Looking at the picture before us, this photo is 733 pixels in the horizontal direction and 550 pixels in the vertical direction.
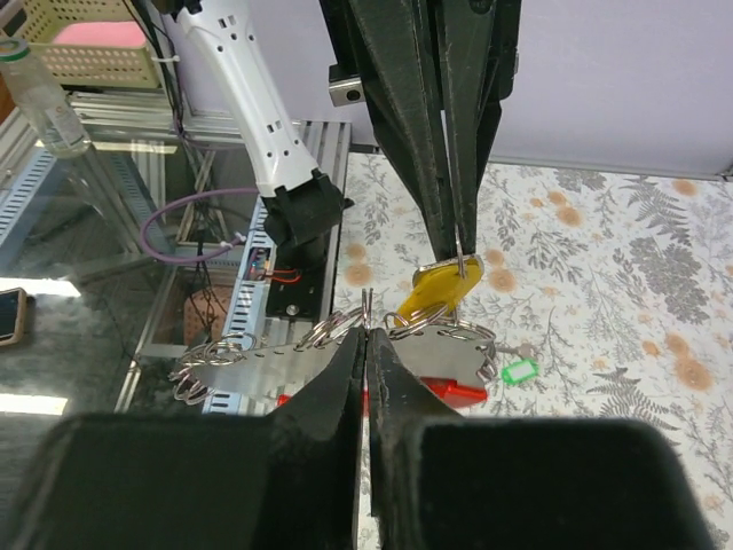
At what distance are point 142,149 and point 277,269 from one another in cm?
36.0

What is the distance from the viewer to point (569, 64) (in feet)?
2.269

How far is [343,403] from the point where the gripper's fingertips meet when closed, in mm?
65

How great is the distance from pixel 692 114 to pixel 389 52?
845 mm

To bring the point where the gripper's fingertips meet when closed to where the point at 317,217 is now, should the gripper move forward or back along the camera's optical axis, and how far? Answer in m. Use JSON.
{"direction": "forward", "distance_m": 0.367}

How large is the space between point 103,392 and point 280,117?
14.63 inches

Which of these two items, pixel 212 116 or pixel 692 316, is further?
pixel 212 116

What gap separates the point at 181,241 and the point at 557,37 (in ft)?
2.064

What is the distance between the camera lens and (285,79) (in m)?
0.740

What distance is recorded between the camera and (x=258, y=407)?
51.3 cm

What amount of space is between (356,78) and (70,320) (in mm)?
545

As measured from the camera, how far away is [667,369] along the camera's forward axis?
1.869 ft

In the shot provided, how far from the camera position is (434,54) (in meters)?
0.140

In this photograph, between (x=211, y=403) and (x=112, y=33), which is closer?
(x=211, y=403)

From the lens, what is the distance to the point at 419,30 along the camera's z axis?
0.439 feet

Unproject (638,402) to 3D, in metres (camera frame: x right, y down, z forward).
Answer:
(0.327, 0.150, 0.542)

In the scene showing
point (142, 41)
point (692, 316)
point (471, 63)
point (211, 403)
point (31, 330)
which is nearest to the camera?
point (471, 63)

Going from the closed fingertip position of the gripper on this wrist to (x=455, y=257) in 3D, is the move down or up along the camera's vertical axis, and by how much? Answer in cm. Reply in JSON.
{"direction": "up", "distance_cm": 2.6}

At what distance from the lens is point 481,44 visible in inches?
5.25

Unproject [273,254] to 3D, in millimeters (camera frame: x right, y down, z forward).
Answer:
(-138, -36, 637)

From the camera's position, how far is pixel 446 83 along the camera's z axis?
13.7 cm

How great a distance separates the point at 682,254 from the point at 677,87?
0.274 metres

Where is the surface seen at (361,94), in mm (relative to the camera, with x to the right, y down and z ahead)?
(-4, -81, 195)

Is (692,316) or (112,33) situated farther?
(112,33)

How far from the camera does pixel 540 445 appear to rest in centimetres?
3.3

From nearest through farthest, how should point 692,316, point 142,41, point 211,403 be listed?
point 211,403 < point 692,316 < point 142,41

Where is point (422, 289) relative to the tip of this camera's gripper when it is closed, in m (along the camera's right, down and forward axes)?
(0.018, -0.015, 0.004)
